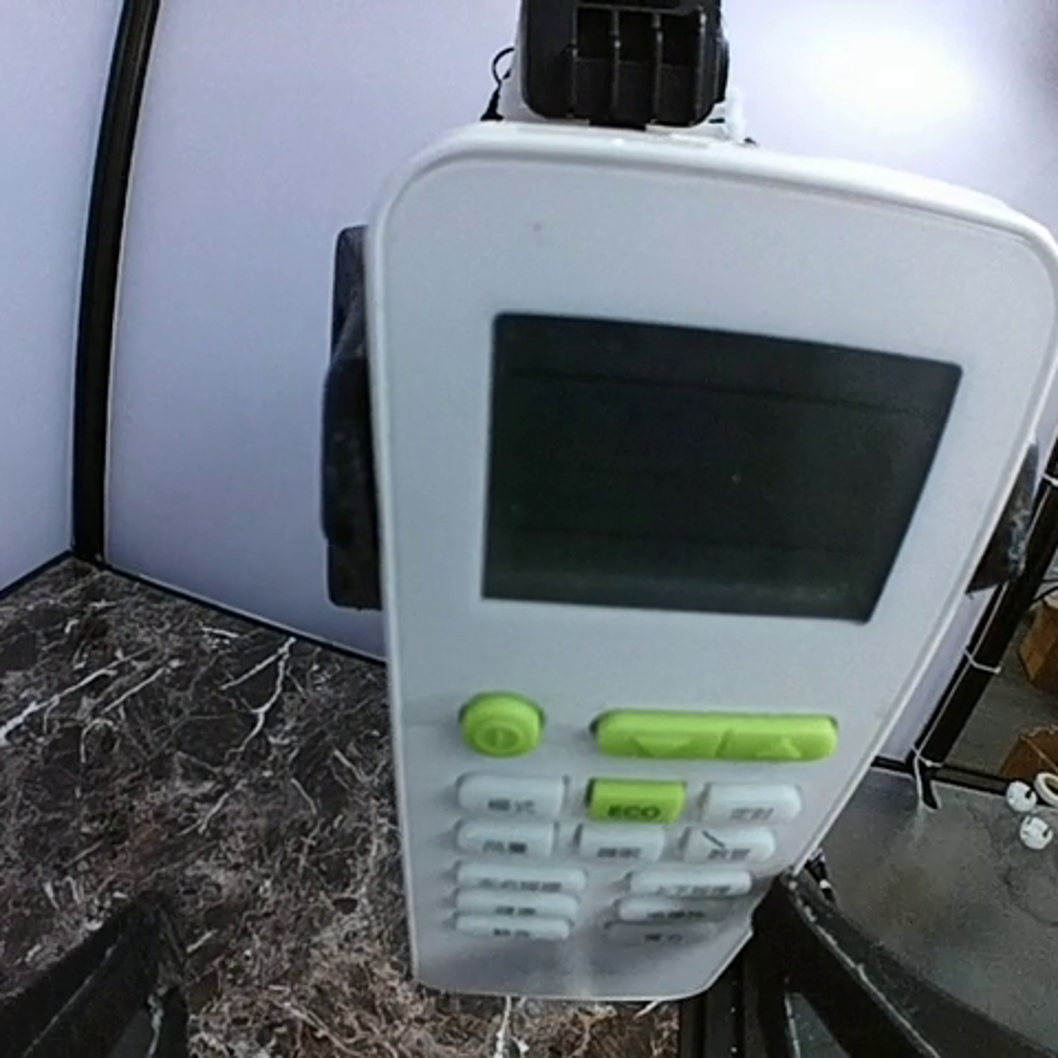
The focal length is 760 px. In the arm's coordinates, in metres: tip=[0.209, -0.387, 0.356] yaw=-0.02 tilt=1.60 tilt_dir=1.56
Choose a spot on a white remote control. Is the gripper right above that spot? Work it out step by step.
White remote control: pixel (706, 391)
Going straight down, the gripper lands at: (473, 933)
Offset right in the picture ≈ 0.002 m
Offset up in the picture ≈ -0.011 m, after correcting for the viewing angle (in raw pixels, the point is above the landing spot)
Picture right, in the arm's axes = (cos(yaw), sin(yaw)) = (cos(-0.02), sin(-0.02)) = (1.000, -0.020)
Picture up, in the arm's axes = (-sin(yaw), cos(yaw)) = (0.020, 1.000)
Move = offset right × picture right + offset up × picture up = 0.002 × (1.000, -0.020) + (-0.011) × (0.020, 1.000) = (0.002, -0.011) m
New position = tip + move = (0.209, -0.387) + (0.002, -0.011) = (0.211, -0.398) m
Distance to move = √(0.002² + (-0.011)²) = 0.011 m
Lined up (within 0.02 m)? 0.011 < 0.02, so yes
